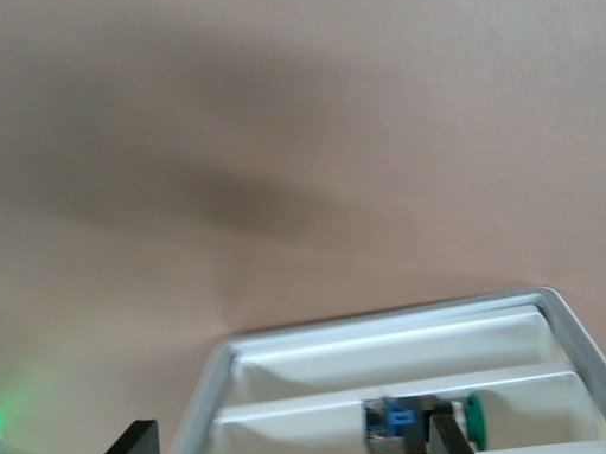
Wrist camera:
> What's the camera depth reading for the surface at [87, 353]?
45.0 cm
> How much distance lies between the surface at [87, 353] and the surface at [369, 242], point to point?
29.9 cm
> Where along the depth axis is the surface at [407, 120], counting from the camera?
31.5 cm
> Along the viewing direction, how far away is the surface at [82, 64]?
32.9 cm
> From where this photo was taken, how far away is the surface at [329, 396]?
31.9 cm
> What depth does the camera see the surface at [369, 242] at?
35.9 cm
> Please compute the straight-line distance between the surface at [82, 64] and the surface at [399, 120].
22.1 cm
